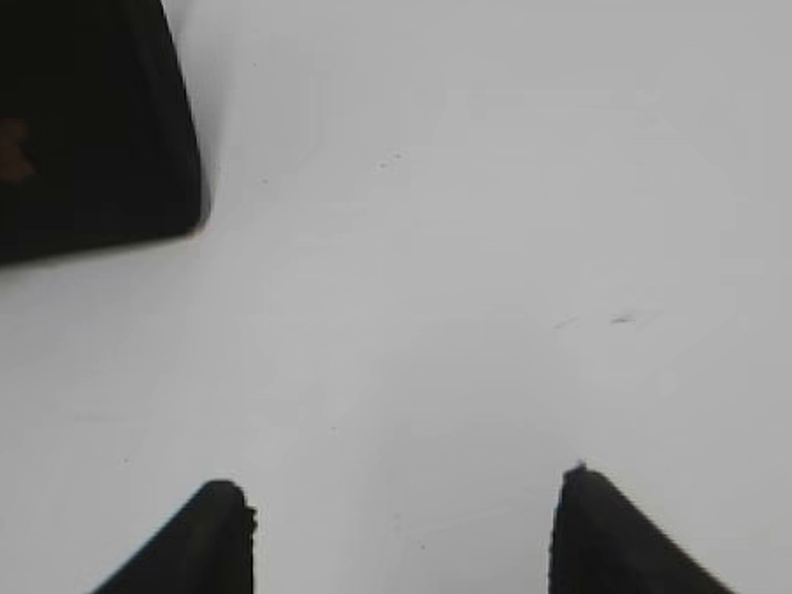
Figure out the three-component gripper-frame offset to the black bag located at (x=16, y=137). Left 5.9in, up 0.5in and forward 10.2in
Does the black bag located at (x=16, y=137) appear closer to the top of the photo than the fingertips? Yes
